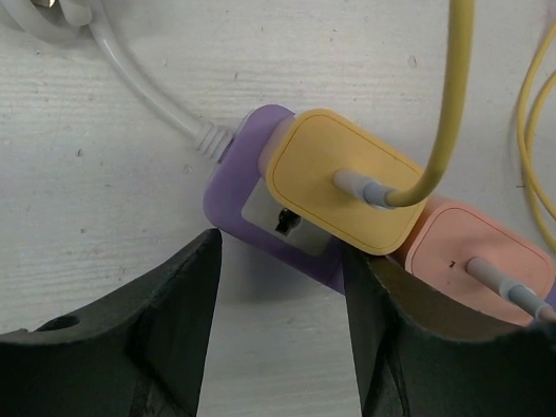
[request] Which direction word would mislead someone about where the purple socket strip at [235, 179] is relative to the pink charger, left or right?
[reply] Right
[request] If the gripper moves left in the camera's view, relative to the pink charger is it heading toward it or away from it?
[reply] Away from it
